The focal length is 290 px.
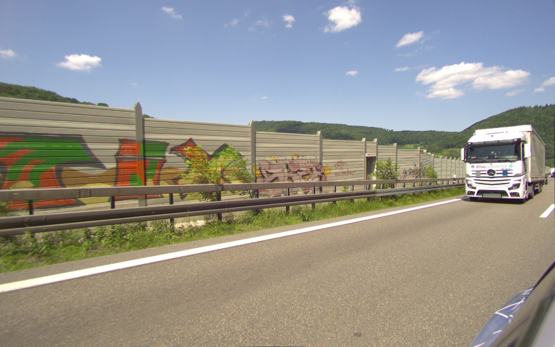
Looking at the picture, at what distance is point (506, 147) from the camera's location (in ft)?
52.7

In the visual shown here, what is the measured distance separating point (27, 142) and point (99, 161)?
147cm

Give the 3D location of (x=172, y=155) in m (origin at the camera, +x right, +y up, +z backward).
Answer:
(-3.06, 0.43, -8.67)

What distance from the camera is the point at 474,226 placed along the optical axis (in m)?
7.92

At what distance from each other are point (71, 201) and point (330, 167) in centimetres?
1040

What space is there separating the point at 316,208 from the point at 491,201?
10811 millimetres

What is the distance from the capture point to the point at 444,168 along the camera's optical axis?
3391cm

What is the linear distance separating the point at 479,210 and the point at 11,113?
14774 mm

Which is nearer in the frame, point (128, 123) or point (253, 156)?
point (128, 123)

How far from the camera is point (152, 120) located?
8.25 m

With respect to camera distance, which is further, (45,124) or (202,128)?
(202,128)

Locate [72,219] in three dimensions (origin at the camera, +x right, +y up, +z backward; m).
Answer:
(-3.79, -0.89, -5.41)

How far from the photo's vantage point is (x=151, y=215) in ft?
20.7

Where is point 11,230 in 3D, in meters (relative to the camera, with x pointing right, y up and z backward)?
(-4.38, -0.97, -4.80)

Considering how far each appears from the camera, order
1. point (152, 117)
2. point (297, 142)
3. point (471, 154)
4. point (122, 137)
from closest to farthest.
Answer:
1. point (122, 137)
2. point (152, 117)
3. point (297, 142)
4. point (471, 154)

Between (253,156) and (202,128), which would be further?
(253,156)

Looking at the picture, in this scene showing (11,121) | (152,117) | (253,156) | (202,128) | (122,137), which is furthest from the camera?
(253,156)

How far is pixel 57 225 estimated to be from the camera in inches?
205

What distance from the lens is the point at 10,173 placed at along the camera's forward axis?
6.31 meters

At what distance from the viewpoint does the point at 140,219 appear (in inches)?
242

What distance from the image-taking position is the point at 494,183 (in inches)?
581

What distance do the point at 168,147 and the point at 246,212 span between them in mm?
3004

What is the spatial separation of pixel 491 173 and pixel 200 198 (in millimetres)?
14892
